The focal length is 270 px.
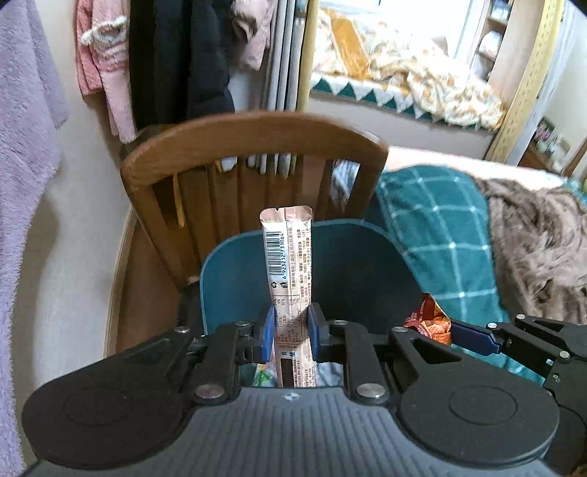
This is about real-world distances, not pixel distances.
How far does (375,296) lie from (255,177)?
124.8cm

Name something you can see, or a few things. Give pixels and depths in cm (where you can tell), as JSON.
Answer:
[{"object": "teal bin", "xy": [235, 279], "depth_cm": 32.1}, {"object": "long pale stick wrapper", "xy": [288, 264], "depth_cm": 13.9}, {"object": "wooden chair", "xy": [253, 135], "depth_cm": 41.4}, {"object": "teal checked cover", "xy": [437, 234], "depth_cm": 50.3}, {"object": "brown blanket", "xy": [536, 234]}]

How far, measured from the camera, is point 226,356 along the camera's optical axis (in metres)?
0.08

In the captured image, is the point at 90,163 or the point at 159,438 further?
the point at 90,163

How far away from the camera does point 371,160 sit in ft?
1.46

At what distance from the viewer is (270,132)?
0.42 m

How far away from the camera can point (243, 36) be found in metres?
0.68

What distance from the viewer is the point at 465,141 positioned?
1.61 metres

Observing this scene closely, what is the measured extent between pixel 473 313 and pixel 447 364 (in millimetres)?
494

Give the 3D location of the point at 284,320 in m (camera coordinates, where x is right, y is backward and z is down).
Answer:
(-0.003, -0.146, 0.042)

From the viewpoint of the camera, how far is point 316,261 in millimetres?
359

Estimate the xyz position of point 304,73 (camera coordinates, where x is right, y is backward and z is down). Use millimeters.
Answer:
(62, -1043, -753)

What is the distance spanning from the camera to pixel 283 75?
1028mm

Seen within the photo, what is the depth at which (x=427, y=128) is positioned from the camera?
4.936 ft

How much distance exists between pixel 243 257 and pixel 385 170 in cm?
54.4

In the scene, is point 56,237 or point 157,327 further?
point 157,327

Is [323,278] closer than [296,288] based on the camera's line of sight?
No

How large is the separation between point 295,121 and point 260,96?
94.3 centimetres
